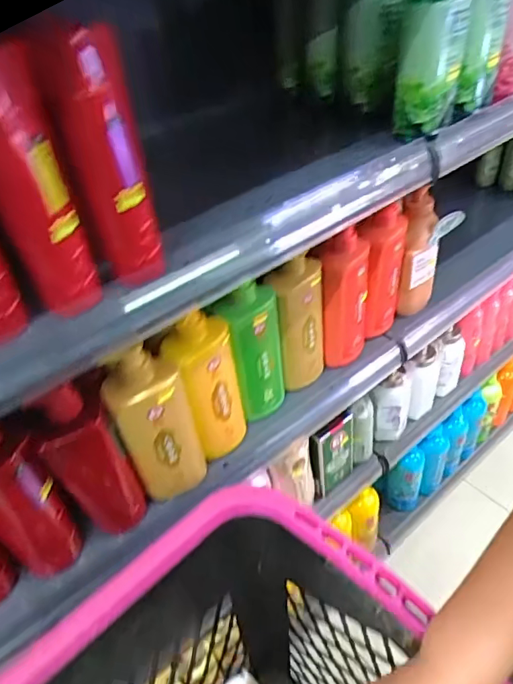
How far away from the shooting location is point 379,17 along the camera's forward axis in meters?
0.60

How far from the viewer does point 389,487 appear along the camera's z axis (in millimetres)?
1196

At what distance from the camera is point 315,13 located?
2.231ft

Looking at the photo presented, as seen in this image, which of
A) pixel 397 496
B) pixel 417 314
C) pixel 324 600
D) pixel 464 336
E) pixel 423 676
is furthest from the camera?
pixel 397 496

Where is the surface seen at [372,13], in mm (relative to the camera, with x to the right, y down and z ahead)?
(139, -392, 585)

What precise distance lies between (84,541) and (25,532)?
87mm

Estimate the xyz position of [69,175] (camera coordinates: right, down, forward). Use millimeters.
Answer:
(-145, -129, 381)

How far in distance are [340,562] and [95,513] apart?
29.8 centimetres

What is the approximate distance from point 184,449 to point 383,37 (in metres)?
0.59

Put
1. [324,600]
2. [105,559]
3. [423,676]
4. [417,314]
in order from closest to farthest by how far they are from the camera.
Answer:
[423,676] < [324,600] < [105,559] < [417,314]

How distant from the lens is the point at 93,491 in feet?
1.90

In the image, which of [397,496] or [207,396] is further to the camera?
[397,496]

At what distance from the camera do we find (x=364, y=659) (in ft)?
1.80

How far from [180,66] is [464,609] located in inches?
31.84

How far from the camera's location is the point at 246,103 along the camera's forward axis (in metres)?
0.80

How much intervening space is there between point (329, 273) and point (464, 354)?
58.1 cm

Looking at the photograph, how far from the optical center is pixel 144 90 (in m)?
0.90

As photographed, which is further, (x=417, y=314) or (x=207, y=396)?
(x=417, y=314)

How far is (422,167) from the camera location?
25.13 inches

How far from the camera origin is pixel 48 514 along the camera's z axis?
0.56 m

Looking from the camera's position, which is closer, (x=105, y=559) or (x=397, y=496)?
(x=105, y=559)

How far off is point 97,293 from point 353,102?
52.0cm

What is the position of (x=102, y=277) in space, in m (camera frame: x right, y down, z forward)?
(-0.137, -0.058, 0.436)
